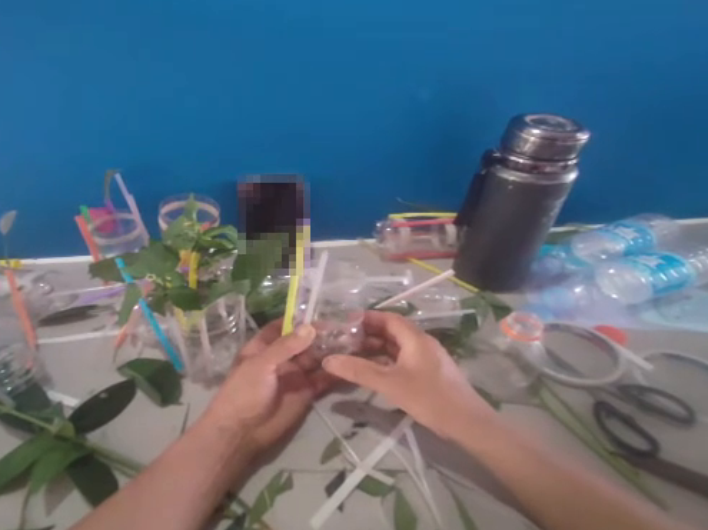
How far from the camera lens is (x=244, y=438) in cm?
36.1

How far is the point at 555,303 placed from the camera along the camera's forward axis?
1.797 ft

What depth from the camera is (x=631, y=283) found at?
566mm

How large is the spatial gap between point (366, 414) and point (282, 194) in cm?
32.4

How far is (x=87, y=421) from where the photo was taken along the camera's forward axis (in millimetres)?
395

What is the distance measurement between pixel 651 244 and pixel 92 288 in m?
0.685

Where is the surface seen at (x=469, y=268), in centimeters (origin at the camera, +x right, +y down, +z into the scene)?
(13.5, 0.1, 58.1)

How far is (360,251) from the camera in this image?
63.1cm

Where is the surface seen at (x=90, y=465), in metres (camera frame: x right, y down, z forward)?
(-0.203, 0.201, 0.359)

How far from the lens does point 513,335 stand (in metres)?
0.414

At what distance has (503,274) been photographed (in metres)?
0.569

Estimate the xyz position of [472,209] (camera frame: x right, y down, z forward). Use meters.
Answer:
(0.128, -0.084, 0.513)

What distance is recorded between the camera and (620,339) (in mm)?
529

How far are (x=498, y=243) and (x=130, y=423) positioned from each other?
427 millimetres

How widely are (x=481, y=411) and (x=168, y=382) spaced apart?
0.898 feet

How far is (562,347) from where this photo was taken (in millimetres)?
515
